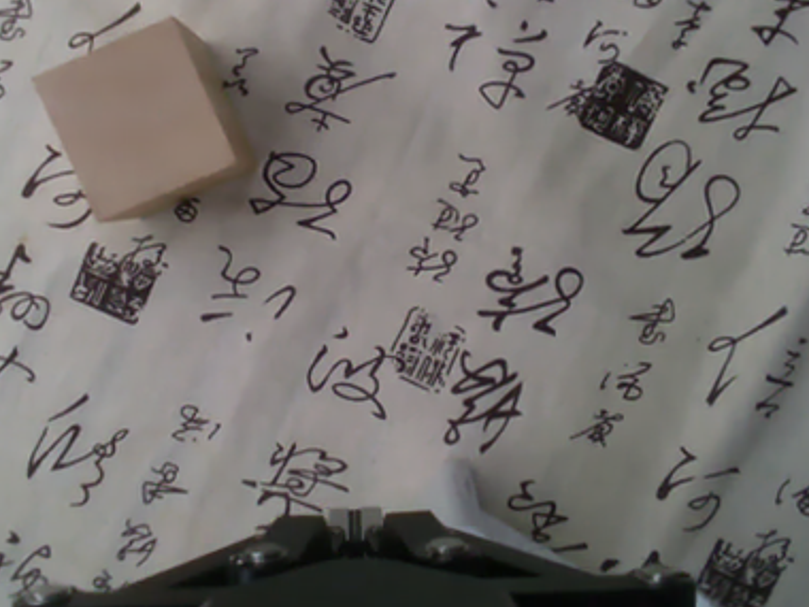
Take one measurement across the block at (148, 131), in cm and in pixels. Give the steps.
Real span ≈ 6.4 cm
Edges: (110, 42), (178, 201)
Span in the image = √((178 − 110)² + (201 − 42)²) = 173 px
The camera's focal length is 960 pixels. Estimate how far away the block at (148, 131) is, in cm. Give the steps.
Depth = focal length × real span / span in the image = 960 × 6.4 / 173 = 35.5 cm
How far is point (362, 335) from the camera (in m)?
0.421
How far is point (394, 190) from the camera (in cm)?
41.5
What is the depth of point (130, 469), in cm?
42.8
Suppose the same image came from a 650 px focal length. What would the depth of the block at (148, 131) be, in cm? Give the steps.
Depth = focal length × real span / span in the image = 650 × 6.4 / 173 = 24.0 cm
